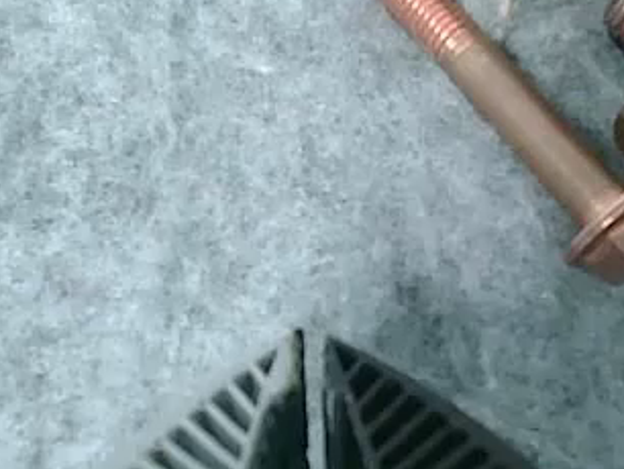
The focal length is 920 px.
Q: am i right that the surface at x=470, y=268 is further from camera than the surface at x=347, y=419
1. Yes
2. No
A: 1. Yes
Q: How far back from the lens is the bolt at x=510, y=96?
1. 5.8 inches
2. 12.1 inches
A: 1. 5.8 inches
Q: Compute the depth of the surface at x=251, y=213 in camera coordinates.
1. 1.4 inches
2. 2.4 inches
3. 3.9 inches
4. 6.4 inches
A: 4. 6.4 inches
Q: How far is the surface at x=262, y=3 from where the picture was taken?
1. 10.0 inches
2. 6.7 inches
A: 2. 6.7 inches
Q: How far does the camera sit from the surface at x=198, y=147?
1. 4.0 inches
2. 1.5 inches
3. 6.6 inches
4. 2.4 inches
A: 3. 6.6 inches
